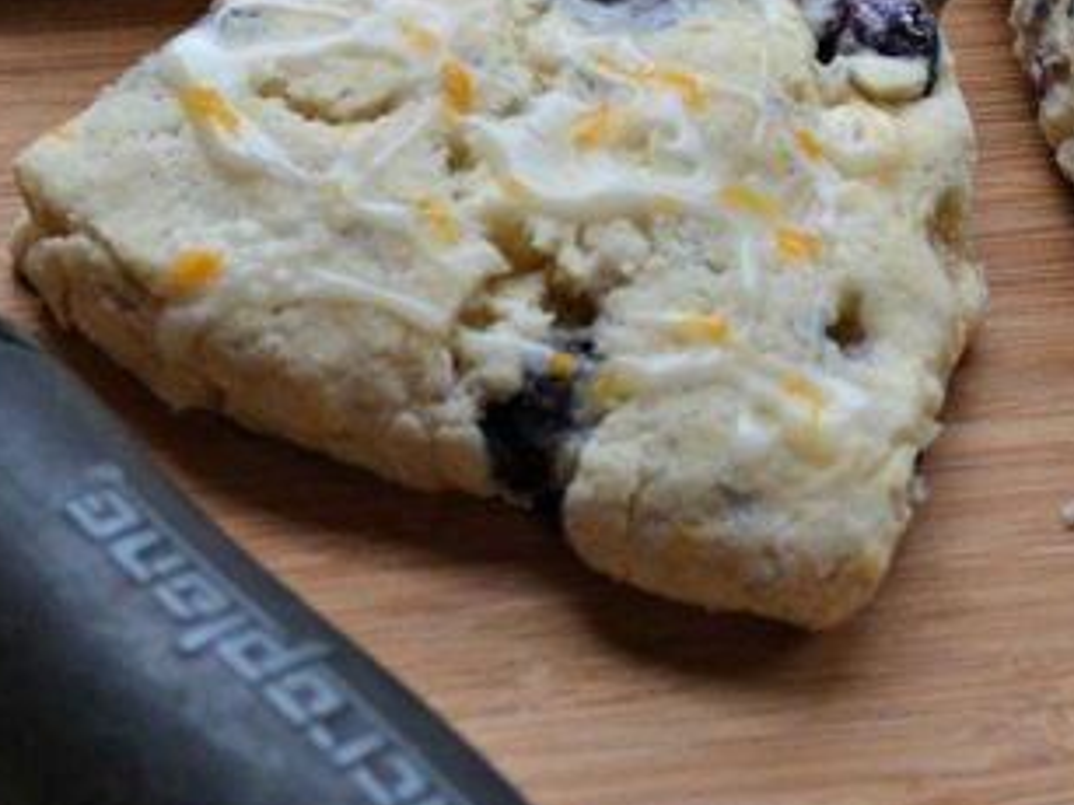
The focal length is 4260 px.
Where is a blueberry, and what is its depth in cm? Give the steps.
Location: (537, 421)
Opposite edges: (505, 495), (578, 334)
Size in pixels = √((578 − 505)² + (495 − 334)²) = 177 px
Physical size ≈ 1.5 cm
Depth = focal length × physical size / size in pixels = 4260 × 1.5 / 177 = 36.1 cm
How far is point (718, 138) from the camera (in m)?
0.384
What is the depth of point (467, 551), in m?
0.371
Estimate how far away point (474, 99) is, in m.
0.388
